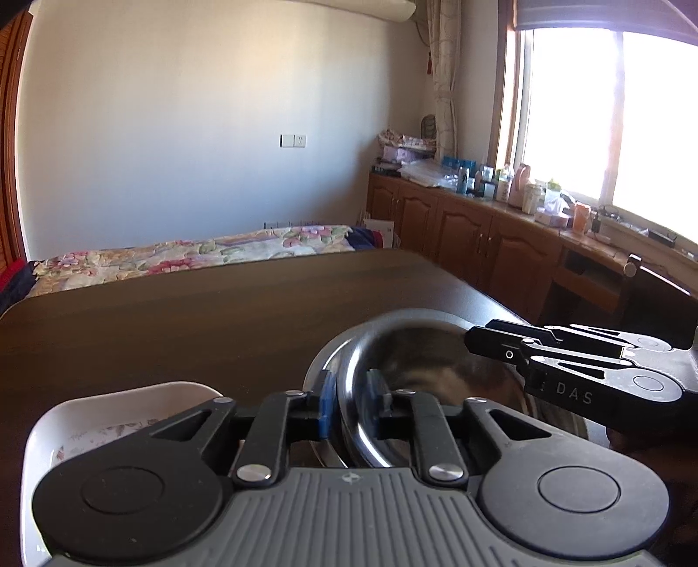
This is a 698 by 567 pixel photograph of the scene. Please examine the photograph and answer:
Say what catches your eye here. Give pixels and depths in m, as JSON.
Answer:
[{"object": "dark wooden table", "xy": [196, 314], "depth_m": 0.314}, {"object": "floral cover", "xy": [196, 253], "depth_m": 1.123}, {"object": "shiny steel bowl", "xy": [436, 371], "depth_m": 0.208}]

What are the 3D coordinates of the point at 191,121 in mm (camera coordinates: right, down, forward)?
(-945, -1071, 1497)

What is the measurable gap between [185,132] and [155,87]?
0.371 metres

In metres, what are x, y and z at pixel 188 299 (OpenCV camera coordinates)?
(-0.189, -0.006, 0.338)

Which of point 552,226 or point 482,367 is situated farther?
point 552,226

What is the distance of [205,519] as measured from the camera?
0.043 meters

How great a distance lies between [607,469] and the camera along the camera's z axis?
4.9cm

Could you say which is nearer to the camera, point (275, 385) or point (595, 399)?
point (595, 399)

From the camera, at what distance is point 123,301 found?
12.43 inches

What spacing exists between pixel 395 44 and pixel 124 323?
2416mm

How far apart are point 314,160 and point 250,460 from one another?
214.6cm

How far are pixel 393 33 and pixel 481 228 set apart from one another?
1.619 m

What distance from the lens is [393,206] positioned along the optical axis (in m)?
1.979

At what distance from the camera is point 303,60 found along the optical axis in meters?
1.588

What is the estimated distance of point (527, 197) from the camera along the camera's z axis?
1.300 metres

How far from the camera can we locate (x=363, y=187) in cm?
219.7

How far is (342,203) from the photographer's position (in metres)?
2.192

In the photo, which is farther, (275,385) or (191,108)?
(191,108)
